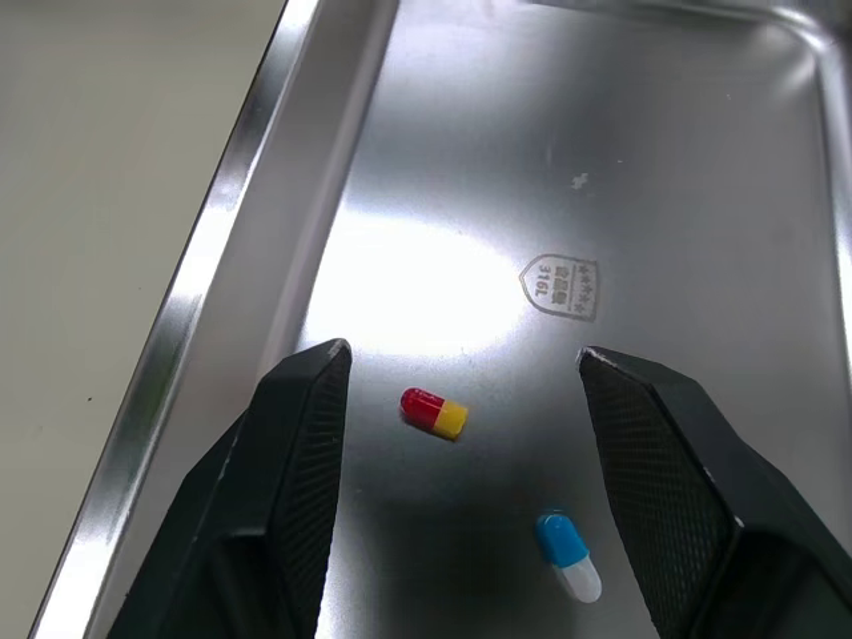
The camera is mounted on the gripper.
Q1. What is the maximum extent of the red-yellow capsule seen at column 434, row 413? Answer in centimeters. Format: JSON
A1. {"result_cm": 1.8}

Q2. In this picture, how far from the camera is the red-yellow capsule seen at column 434, row 413? Answer in centimeters. Format: JSON
A2. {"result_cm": 13.6}

Q3. Need depth of the blue-white capsule seen at column 566, row 559 from the camera. Answer in centimeters. Format: JSON
A3. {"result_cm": 12.6}

